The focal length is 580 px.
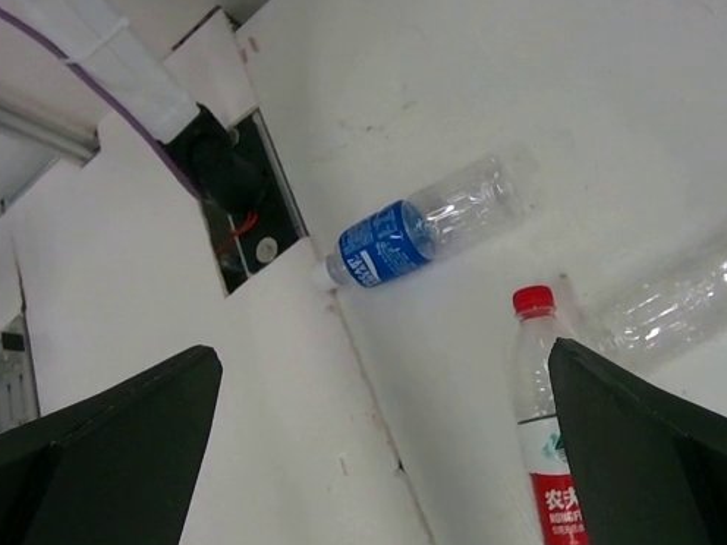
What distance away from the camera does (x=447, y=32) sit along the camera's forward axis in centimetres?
60.2

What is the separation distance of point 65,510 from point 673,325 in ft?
1.435

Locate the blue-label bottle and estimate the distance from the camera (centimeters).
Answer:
(408, 233), 50.6 centimeters

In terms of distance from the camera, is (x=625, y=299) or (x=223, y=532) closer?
(x=625, y=299)

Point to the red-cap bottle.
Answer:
(554, 490)

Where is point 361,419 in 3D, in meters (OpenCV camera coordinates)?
(-0.002, 0.139, 0.548)

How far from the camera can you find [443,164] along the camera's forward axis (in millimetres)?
568

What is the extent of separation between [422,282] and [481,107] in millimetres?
179

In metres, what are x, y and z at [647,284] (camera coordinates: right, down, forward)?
(0.223, 0.010, 0.440)

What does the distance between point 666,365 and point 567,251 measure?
12.1 cm

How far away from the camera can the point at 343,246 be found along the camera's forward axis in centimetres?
53.5

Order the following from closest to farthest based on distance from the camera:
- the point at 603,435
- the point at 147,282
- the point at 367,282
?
1. the point at 603,435
2. the point at 367,282
3. the point at 147,282

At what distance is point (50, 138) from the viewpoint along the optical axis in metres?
0.861

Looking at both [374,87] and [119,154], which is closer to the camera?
[374,87]

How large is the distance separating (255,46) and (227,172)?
0.233m

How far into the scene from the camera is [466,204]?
0.540 meters

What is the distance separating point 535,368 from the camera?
472 mm

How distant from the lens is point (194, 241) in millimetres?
734

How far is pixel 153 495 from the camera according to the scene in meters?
0.114
